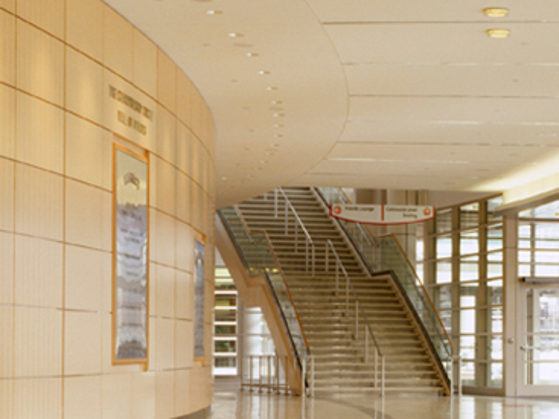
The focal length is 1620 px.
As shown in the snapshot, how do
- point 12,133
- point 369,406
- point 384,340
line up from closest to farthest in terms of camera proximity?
point 12,133
point 369,406
point 384,340

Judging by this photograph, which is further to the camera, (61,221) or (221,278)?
(221,278)

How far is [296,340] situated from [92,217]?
15576mm

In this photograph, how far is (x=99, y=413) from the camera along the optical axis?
1140cm

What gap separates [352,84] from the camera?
1494 centimetres

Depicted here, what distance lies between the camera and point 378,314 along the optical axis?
94.7ft

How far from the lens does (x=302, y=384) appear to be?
81.3 feet

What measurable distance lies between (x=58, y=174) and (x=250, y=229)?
20167 millimetres

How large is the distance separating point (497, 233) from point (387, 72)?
493 inches

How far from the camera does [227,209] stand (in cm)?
3064

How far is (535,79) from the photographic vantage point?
14536 mm

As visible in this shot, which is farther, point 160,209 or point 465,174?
point 465,174

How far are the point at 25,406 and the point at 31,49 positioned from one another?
220 centimetres

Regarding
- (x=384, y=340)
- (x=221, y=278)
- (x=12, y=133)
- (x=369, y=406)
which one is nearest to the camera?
(x=12, y=133)

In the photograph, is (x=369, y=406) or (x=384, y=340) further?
(x=384, y=340)

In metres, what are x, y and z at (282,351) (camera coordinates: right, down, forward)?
(0.06, 2.43, 27.80)

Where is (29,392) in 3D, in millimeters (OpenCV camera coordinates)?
(-1545, 1134, 10151)

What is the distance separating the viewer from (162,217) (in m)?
13.4

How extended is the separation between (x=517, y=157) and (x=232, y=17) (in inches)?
383

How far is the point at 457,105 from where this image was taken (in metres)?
16.2

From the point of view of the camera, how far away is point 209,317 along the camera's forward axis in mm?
16838

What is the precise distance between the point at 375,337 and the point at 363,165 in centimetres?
679

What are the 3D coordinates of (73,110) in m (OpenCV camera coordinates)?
(-1.37, -0.66, 10.92)
